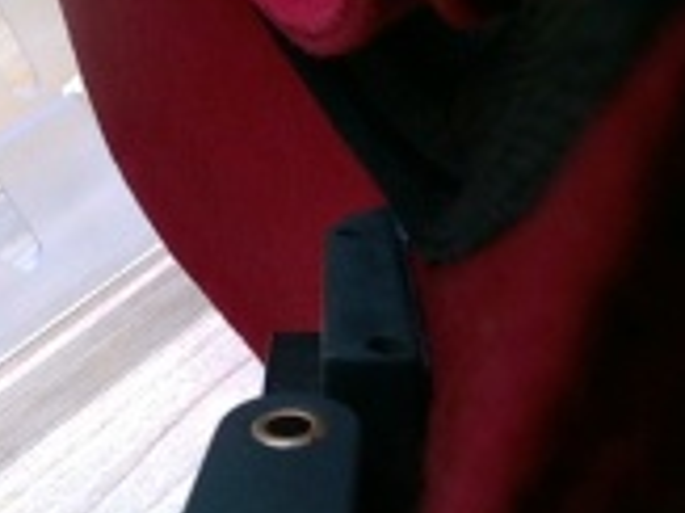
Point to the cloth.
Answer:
(619, 359)

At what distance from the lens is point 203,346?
253mm

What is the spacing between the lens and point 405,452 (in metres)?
0.081

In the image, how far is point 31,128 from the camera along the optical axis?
218 millimetres

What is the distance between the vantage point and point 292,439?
72 millimetres

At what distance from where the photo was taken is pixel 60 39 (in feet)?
0.935

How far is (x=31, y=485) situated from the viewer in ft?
0.755

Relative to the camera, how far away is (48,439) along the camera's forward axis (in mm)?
238

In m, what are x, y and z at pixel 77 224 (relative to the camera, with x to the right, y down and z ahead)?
(-0.072, -0.009, 0.245)

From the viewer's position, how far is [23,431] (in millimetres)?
241
